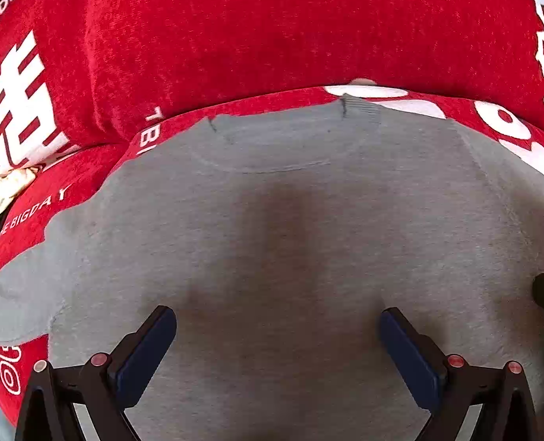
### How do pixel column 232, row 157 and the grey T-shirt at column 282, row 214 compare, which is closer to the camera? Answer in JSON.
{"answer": "grey T-shirt at column 282, row 214"}

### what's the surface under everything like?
it's a soft red fabric with white patterns on it, like a covered sofa or bed.

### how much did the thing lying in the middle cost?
can't tell from the photo

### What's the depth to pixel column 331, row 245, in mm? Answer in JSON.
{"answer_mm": 134}

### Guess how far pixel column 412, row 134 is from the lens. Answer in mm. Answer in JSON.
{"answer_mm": 170}

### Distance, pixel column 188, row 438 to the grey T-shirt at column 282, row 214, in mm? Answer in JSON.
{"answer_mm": 147}

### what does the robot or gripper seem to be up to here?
probably folding or handling a t-shirt

